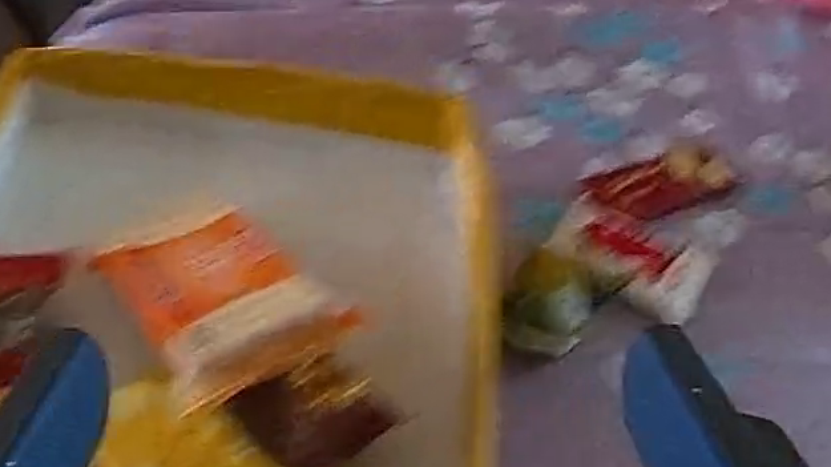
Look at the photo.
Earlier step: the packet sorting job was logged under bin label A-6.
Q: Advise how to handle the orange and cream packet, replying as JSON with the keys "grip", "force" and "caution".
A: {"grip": "pinch across opposite edges", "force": "light", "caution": "avoid crushing the contents or tearing the wrapper"}
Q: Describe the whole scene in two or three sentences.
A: A yellow-rimmed container with a pale interior holds several colourful packets. More packets lie beside it on a purple cloth patterned with white and blue shapes. The blue-tipped jaws of a gripper show at the bottom, and the picture is blurry.
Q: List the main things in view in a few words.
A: Yellow-rimmed container, colourful packets, patterned purple cloth, gripper jaws
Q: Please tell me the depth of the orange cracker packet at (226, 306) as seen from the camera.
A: The depth is 0.270 m.
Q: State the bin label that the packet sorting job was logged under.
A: The packet sorting job was logged under bin label A-6.
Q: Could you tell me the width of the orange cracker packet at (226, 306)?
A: Maybe 0.059 m.
